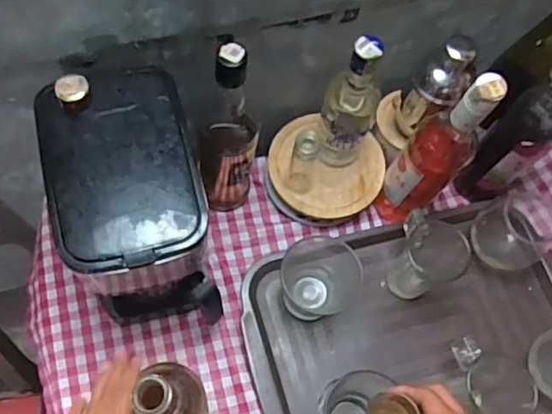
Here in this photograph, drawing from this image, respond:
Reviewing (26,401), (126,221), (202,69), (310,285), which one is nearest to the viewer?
(126,221)

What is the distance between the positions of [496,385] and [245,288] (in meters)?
0.33

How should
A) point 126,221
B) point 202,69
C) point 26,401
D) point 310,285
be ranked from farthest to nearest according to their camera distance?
point 26,401 → point 310,285 → point 202,69 → point 126,221

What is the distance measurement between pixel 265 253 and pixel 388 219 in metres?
0.18

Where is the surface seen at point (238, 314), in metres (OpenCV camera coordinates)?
(-0.047, 0.136, 0.679)

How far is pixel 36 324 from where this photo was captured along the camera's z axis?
0.67 metres

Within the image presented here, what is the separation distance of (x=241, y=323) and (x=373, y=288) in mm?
183

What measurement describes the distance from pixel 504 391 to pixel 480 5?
46.8cm

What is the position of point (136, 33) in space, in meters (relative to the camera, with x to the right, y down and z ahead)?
(-0.139, -0.173, 0.539)

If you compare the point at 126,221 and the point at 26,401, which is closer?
the point at 126,221

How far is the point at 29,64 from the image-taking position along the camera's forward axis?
527 millimetres

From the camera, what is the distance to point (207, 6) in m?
0.54

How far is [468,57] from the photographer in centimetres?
61.7

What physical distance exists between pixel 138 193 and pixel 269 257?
0.918ft

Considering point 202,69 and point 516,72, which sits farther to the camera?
point 516,72

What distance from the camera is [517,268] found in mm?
737

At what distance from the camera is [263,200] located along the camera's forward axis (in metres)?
0.75

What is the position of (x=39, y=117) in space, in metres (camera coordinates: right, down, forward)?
(-0.220, -0.083, 0.494)

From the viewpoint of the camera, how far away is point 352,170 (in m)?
0.73

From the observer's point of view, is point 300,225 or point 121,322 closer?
point 121,322

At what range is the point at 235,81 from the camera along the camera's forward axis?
1.722 feet

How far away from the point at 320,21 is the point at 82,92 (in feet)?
0.90

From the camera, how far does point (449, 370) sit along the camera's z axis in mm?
668
